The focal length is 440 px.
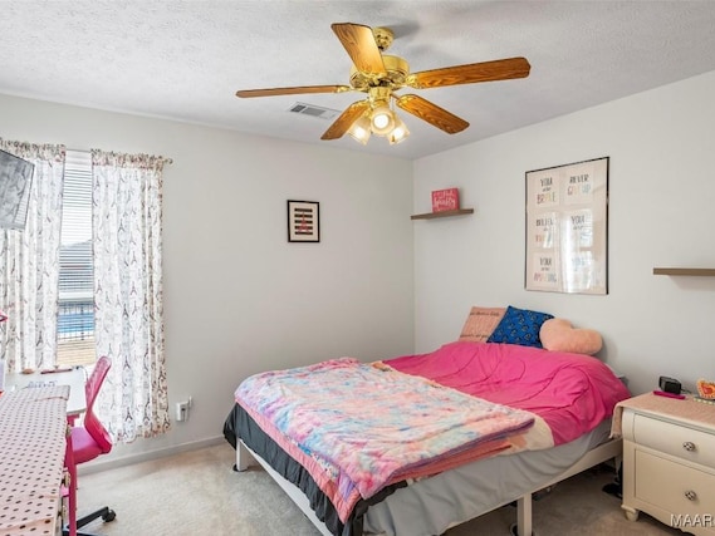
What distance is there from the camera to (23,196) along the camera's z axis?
2464mm

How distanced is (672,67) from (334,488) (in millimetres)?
2939

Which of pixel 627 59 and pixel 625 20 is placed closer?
pixel 625 20

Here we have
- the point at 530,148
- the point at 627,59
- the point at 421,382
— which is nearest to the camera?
the point at 627,59

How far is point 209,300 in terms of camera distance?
3526 millimetres

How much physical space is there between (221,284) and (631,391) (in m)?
3.12

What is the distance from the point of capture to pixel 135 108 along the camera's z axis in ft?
10.2

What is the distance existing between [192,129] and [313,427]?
2.52 m

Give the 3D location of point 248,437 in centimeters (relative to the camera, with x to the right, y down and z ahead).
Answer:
(-71, 110, 283)

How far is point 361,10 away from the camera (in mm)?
1934

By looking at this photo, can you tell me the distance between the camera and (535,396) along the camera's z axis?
2.74 meters

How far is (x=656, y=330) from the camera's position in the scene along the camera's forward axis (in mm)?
2896

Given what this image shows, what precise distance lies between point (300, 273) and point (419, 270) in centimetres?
138

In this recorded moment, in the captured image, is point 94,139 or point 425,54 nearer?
point 425,54

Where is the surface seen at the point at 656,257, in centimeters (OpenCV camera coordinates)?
(195, -7, 289)

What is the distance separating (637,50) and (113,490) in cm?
405

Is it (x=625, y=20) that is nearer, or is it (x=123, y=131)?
(x=625, y=20)

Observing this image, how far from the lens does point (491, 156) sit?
12.9ft

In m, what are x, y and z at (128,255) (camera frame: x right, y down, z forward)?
(-1.67, -0.09, 3.16)

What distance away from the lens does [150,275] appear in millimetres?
3215

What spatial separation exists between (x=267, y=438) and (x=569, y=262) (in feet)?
8.29

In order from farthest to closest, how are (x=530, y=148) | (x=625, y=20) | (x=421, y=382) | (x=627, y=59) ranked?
(x=530, y=148) → (x=421, y=382) → (x=627, y=59) → (x=625, y=20)

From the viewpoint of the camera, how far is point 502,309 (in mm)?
3798
